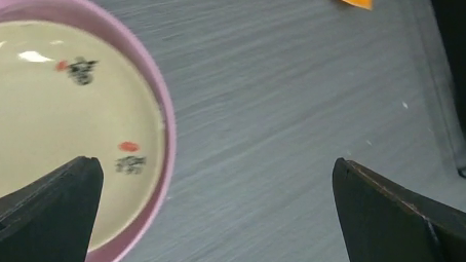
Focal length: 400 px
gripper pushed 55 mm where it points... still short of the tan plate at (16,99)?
Yes.
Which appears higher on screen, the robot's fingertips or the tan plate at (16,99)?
The tan plate at (16,99).
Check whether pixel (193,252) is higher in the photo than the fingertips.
No.
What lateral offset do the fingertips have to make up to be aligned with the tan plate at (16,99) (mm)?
left by 130
